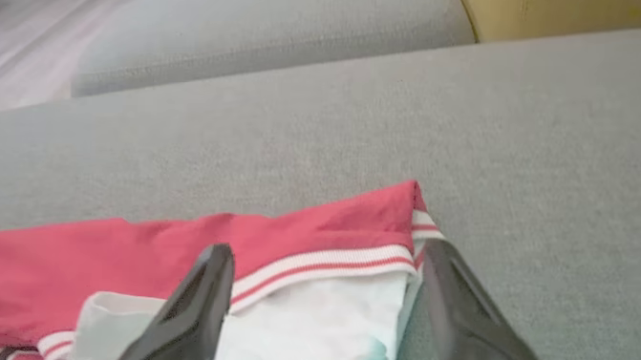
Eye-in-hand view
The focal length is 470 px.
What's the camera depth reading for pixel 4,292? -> That's 8.9 inches.
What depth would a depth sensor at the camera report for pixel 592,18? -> I'd say 19.8 inches.
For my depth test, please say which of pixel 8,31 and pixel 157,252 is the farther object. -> Probably pixel 8,31.
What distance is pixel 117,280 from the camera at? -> 8.6 inches.
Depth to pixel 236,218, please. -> That's 9.5 inches.
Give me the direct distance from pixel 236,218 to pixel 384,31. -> Roughly 16.5 inches in a straight line.
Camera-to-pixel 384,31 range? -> Roughly 23.2 inches.
